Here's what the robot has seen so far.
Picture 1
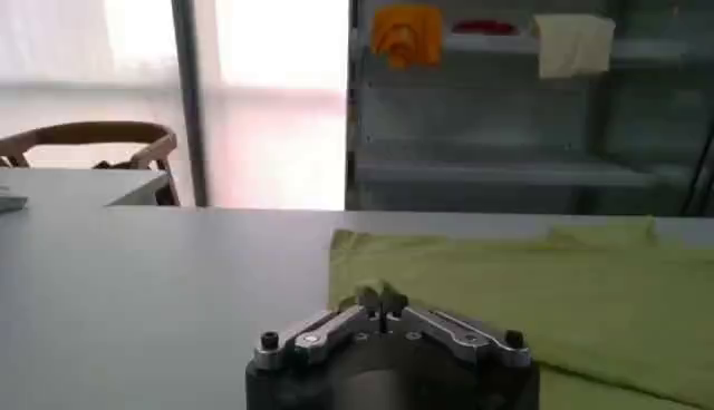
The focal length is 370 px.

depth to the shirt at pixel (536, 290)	35.3 cm
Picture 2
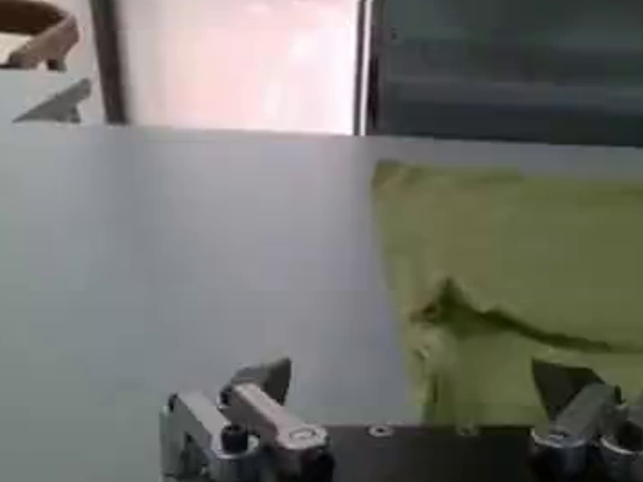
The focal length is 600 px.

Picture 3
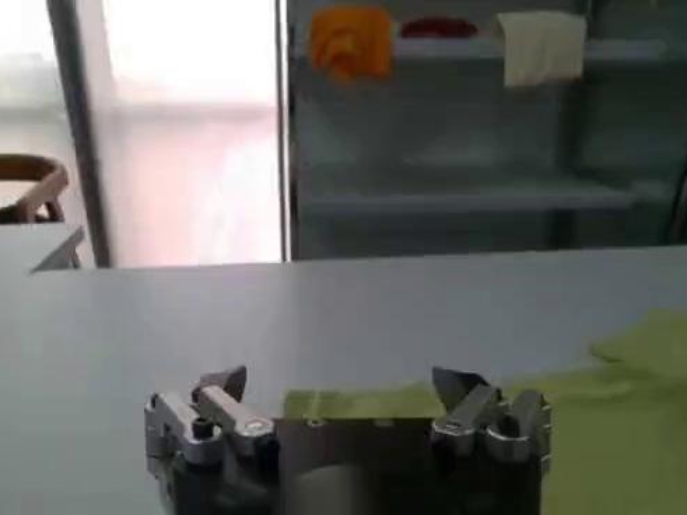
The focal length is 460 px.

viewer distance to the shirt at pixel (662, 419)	35.0 cm
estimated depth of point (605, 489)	28.8 cm
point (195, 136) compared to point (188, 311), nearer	point (188, 311)
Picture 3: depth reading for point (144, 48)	146.8 cm
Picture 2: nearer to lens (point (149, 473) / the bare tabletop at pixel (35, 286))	point (149, 473)
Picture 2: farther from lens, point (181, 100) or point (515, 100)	point (181, 100)
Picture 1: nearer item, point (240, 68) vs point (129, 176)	point (129, 176)
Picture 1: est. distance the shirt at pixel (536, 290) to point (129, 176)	68.9 cm
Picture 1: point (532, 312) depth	32.0 cm
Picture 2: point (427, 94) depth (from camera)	107.1 cm
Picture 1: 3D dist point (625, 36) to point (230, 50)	145.9 cm
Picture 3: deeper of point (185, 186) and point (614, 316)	point (185, 186)
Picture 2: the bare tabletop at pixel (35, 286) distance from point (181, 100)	146.3 cm
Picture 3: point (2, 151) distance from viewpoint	154.3 cm
